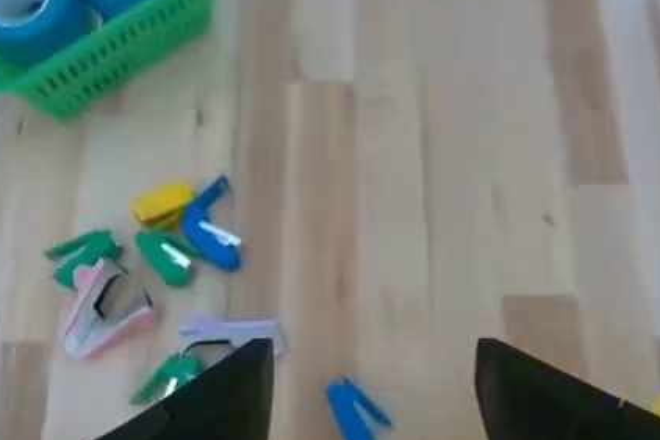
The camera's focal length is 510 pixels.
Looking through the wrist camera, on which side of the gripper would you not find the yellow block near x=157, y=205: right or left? Right.
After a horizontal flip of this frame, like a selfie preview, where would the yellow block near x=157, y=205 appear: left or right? Right.
